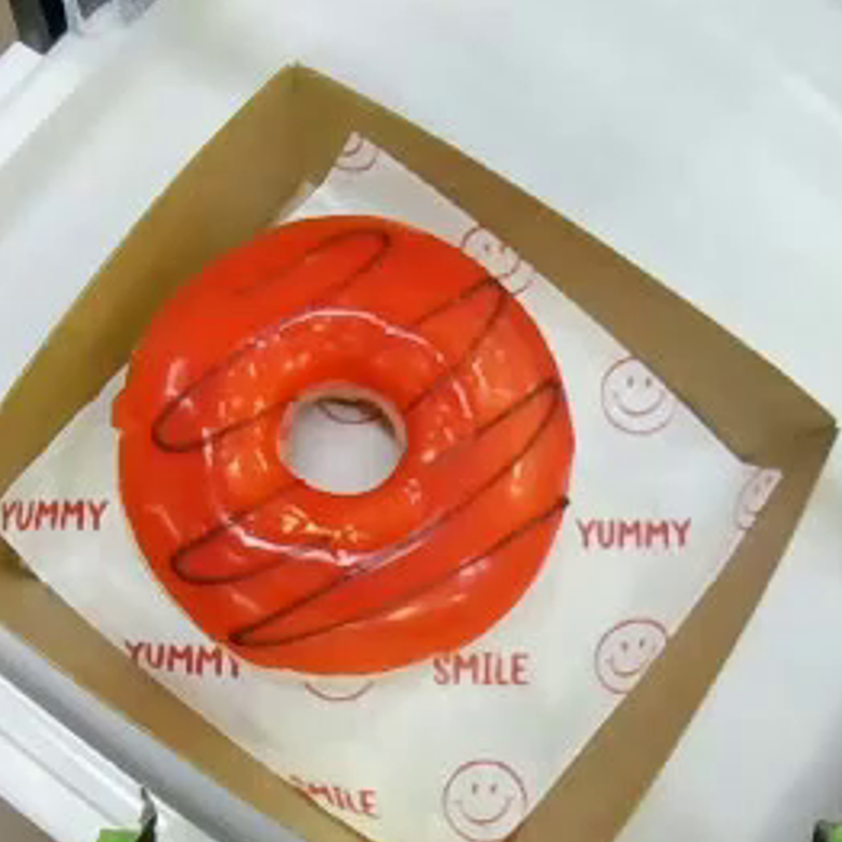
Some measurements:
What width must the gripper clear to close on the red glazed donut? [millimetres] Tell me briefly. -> 88 millimetres wide.
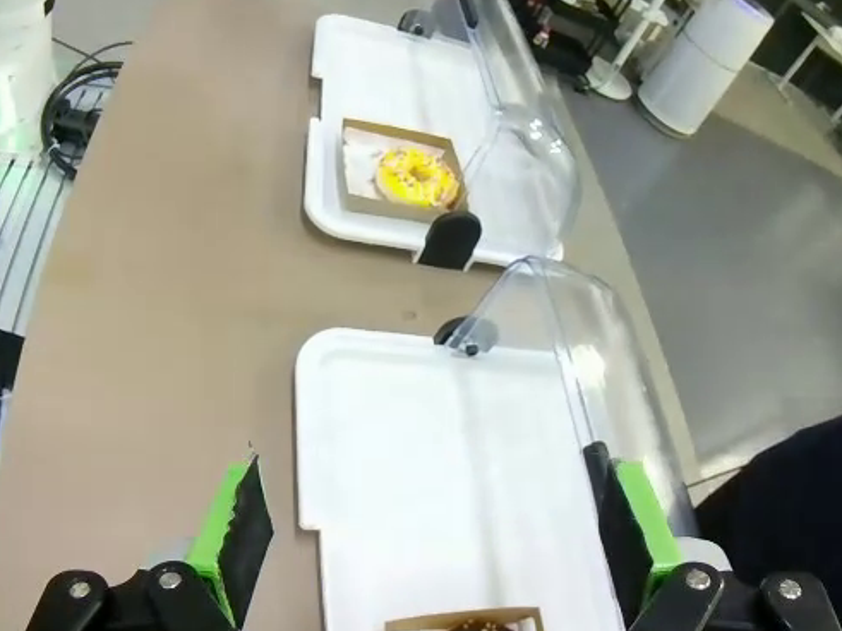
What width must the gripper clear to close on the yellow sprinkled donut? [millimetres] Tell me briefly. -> 95 millimetres wide.
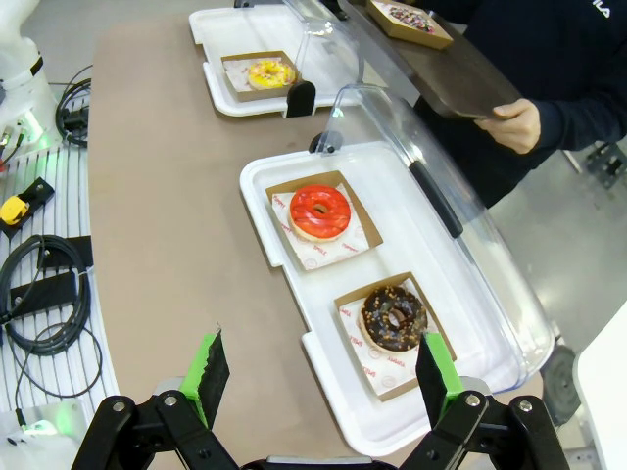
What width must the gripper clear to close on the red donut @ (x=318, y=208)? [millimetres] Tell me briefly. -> 87 millimetres wide.
